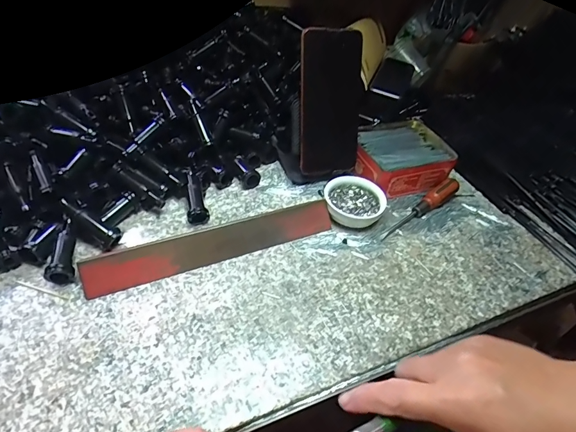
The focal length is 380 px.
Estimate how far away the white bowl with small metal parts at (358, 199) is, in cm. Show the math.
Opposite edges: (323, 198), (386, 198)
Actual span: about 7.6 cm
Apparent span = 386 - 323 = 63 px
Distance = focal length * actual span / apparent span = 380 * 7.6 / 63 = 45.8 cm
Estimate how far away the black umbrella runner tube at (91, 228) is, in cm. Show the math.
Opposite edges: (60, 202), (121, 236)
Actual span: about 7.0 cm
Apparent span = sqrt((121 - 60)^2 + (236 - 202)^2) = 70 px
Distance = focal length * actual span / apparent span = 380 * 7.0 / 70 = 38.0 cm
